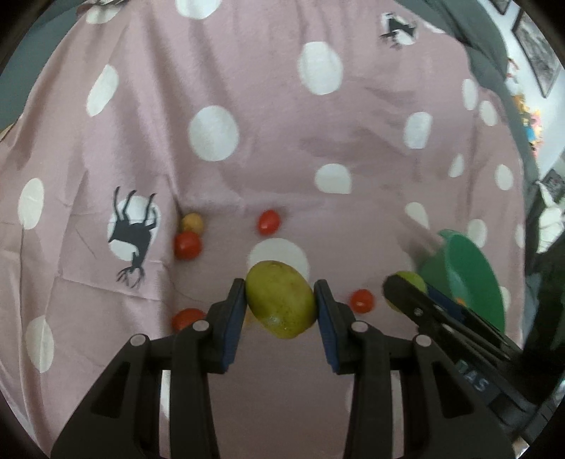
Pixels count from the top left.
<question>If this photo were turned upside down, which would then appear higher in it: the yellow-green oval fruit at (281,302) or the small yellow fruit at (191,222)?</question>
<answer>the yellow-green oval fruit</answer>
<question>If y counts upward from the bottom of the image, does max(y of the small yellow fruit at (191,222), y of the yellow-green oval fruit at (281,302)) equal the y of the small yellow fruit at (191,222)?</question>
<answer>yes</answer>
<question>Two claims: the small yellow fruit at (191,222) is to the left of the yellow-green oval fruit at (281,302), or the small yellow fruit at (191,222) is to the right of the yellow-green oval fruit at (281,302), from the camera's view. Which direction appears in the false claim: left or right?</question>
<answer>right</answer>
